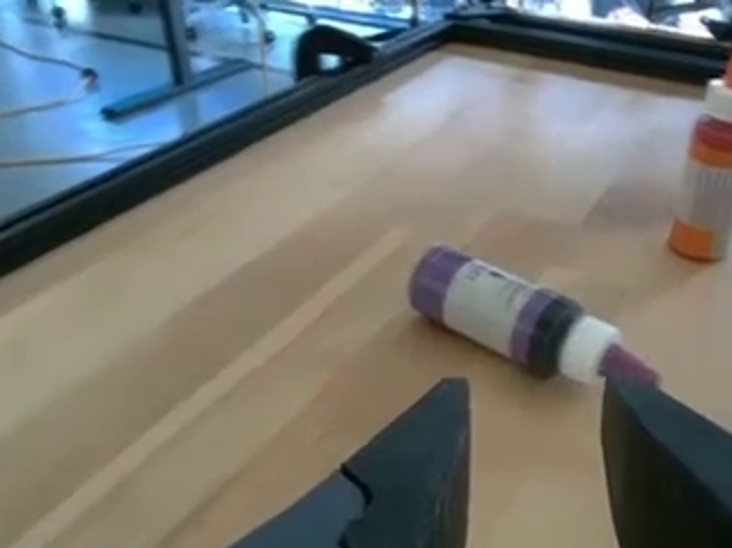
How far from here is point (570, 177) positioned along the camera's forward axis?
49.6cm

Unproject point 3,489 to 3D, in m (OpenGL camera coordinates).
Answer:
(-0.130, -0.078, -0.282)

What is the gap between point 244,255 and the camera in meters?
0.417

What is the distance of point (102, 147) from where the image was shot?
2.691m

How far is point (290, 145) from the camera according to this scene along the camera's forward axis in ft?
1.790

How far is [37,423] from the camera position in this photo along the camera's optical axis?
310 millimetres

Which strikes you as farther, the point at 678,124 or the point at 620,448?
the point at 678,124

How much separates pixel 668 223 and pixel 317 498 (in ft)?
1.381

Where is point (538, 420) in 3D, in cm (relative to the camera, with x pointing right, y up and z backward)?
(7.1, -6.1, -30.1)

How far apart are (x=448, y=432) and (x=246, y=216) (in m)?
0.386

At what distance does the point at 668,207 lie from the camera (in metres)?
0.458

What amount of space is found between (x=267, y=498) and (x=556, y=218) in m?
0.259

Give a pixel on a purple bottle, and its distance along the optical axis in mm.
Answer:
(510, 312), 317 mm

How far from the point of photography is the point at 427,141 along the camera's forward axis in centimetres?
55.3

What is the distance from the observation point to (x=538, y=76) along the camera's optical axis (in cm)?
68.2

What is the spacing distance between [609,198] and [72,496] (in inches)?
13.85

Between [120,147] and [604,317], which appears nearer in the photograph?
[604,317]

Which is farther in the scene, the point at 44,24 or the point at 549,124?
the point at 44,24
